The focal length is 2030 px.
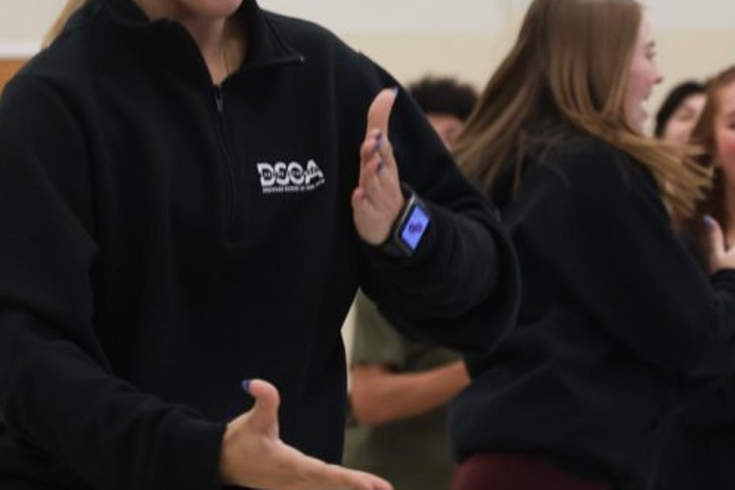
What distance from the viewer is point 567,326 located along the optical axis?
3.37 m

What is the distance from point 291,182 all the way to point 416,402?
249 centimetres

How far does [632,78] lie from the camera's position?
3526 mm

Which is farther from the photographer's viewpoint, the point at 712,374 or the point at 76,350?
the point at 712,374

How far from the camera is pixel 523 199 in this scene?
3421mm

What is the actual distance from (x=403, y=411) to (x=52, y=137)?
2643 mm

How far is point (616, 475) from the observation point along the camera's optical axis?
10.9ft

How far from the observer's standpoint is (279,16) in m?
2.37

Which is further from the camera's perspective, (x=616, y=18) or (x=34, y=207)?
(x=616, y=18)

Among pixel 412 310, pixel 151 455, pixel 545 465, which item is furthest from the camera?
pixel 545 465

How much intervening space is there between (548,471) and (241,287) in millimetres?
1240

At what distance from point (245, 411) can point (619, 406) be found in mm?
1277

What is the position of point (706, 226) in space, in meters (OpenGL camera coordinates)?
(0.69, 0.04, -4.12)

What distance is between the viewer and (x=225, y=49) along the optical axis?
2.32 m

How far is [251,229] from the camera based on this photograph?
2.17 metres

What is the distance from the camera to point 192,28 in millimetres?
2299

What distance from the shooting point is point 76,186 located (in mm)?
2115

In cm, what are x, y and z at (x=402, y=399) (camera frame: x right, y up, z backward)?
(8, -35, -467)

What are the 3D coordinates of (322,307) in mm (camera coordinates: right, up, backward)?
(-50, -69, -2243)

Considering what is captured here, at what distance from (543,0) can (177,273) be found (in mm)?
1607

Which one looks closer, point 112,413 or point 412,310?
point 112,413

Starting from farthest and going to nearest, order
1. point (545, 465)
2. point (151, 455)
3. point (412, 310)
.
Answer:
point (545, 465)
point (412, 310)
point (151, 455)

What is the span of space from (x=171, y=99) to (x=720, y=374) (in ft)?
4.99
